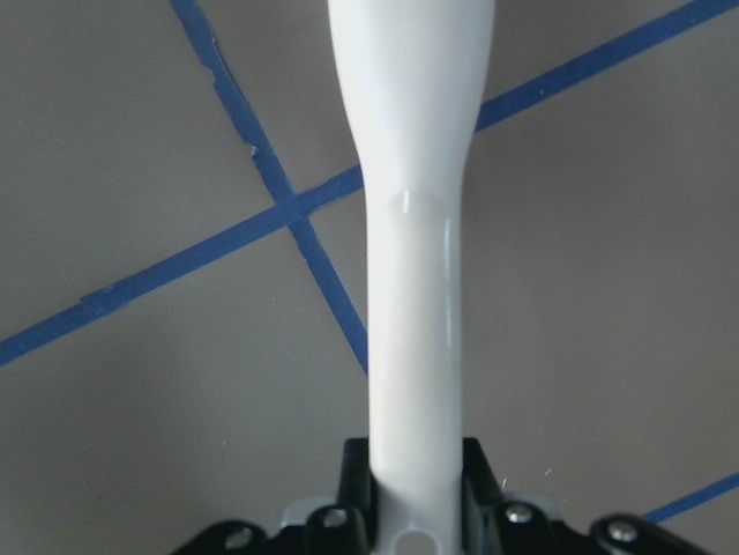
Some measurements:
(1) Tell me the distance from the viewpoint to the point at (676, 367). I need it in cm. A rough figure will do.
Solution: around 27 centimeters
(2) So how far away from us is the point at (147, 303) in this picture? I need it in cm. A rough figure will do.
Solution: around 24 centimeters
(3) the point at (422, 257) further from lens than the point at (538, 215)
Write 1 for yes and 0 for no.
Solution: 0
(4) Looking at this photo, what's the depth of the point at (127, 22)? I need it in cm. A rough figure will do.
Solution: around 20 centimeters
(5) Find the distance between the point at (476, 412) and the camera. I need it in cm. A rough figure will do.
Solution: around 27 centimeters
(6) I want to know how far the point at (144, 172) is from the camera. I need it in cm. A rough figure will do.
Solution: around 22 centimeters
